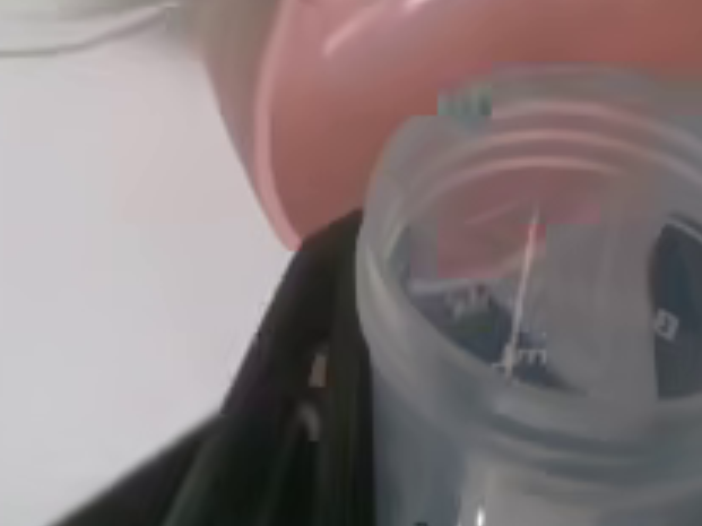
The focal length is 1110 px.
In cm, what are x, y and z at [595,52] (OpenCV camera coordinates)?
(6.7, -5.7, 29.6)

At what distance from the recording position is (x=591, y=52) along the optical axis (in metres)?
0.297

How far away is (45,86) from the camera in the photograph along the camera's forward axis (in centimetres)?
26.4

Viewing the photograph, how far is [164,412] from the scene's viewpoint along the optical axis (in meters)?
0.375

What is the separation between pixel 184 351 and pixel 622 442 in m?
0.289

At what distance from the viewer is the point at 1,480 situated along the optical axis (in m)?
0.350

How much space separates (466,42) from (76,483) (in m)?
0.196

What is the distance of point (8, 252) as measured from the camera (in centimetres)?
29.1

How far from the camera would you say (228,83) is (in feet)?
0.698

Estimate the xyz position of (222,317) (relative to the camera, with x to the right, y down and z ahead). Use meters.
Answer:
(-0.041, 0.018, 0.360)

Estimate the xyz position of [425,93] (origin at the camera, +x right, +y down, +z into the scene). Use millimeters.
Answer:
(21, -45, 299)

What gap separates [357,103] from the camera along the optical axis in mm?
289

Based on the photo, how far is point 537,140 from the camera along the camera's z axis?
0.108 metres

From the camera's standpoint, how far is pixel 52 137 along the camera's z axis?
0.275 m
